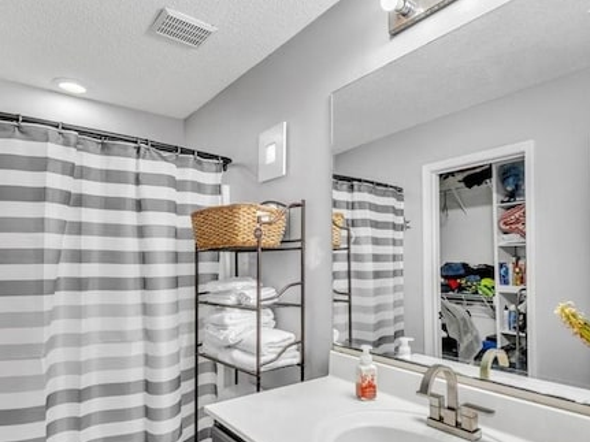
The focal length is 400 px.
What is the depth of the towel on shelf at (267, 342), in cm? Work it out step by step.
Edge pixels: (241, 339), (294, 342)
Real size ≈ 21.5 cm
Apparent size = √((294 - 241)² + (342 - 339)²) = 53 px
Depth = focal length × real size / apparent size = 400 × 21.5 / 53 = 162.3 cm
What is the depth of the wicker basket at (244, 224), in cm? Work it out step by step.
Edge pixels: (192, 228), (286, 224)
Real size ≈ 37.9 cm
Apparent size = √((286 - 192)² + (228 - 224)²) = 94 px
Depth = focal length × real size / apparent size = 400 × 37.9 / 94 = 161.3 cm
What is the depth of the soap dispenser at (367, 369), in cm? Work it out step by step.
Edge pixels: (366, 345), (366, 400)
Real size ≈ 17.6 cm
Apparent size = 400 - 345 = 55 px
Depth = focal length × real size / apparent size = 400 × 17.6 / 55 = 128.0 cm
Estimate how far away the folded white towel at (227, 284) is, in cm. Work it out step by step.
Edge pixels: (199, 288), (255, 281)
Real size ≈ 25.4 cm
Apparent size = √((255 - 199)² + (288 - 281)²) = 56 px
Depth = focal length × real size / apparent size = 400 × 25.4 / 56 = 181.4 cm
